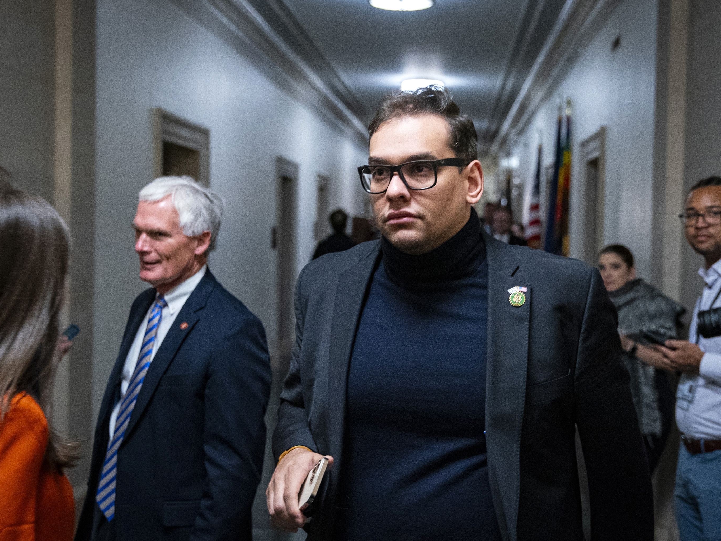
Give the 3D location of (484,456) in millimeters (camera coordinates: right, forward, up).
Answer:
(256, 1481, -385)

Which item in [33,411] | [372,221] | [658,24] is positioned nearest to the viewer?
[33,411]

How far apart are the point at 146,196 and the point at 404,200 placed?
3.73 ft

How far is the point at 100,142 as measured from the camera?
4.39 metres

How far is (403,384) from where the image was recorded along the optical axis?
1529 mm

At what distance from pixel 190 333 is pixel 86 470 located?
2592 millimetres

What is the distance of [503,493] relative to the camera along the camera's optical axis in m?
1.41

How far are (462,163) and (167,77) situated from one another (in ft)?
14.7

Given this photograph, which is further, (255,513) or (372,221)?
(372,221)

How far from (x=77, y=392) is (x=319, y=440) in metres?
2.99

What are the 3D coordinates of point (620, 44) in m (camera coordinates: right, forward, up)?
(2.05, 5.61, 1.78)

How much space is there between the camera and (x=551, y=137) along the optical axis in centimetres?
945

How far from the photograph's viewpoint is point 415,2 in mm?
6232

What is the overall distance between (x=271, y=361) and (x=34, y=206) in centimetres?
712

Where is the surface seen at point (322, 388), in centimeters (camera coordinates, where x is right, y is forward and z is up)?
(-8, 158, -26)

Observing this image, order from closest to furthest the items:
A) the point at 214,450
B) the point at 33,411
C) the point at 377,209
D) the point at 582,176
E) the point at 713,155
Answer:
1. the point at 33,411
2. the point at 377,209
3. the point at 214,450
4. the point at 713,155
5. the point at 582,176

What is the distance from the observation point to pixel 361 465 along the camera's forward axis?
155cm

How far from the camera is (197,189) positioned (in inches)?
94.8

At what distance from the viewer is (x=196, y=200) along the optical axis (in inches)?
92.7

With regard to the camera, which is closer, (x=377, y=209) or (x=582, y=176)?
(x=377, y=209)

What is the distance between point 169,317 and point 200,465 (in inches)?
18.7

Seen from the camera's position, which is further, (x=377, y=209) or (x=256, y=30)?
(x=256, y=30)

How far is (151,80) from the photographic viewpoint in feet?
17.1
